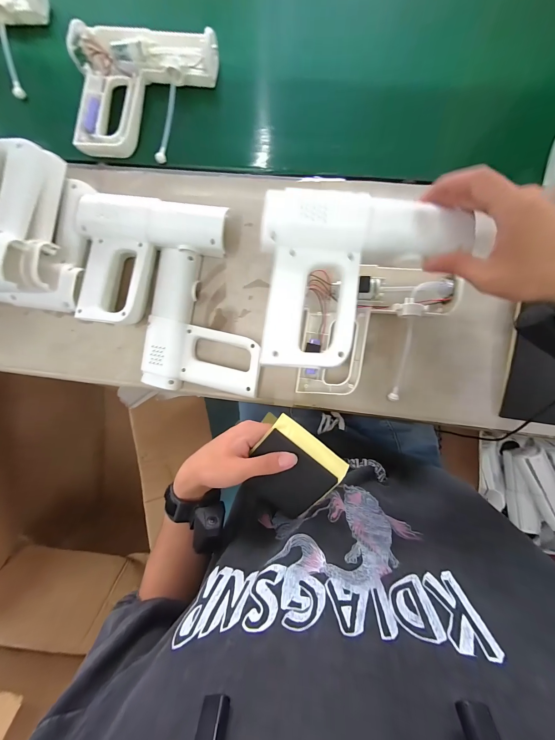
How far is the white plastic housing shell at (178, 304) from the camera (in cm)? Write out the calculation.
Edge pixels: (175, 248), (175, 391)
Physical size ≈ 21.1 cm
Size in the image = 391 - 248 = 143 px
Focal length ≈ 280 px
Distance from the camera = focal length · physical size / size in the image = 280 · 21.1 / 143 = 41.3 cm
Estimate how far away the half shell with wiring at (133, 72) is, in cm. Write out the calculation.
Edge pixels: (67, 49), (218, 49)
Physical size ≈ 22.9 cm
Size in the image = 218 - 67 = 151 px
Distance from the camera = focal length · physical size / size in the image = 280 · 22.9 / 151 = 42.5 cm
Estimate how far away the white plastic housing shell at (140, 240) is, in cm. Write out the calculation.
Edge pixels: (75, 225), (224, 225)
Physical size ≈ 20.9 cm
Size in the image = 224 - 75 = 149 px
Distance from the camera = focal length · physical size / size in the image = 280 · 20.9 / 149 = 39.3 cm
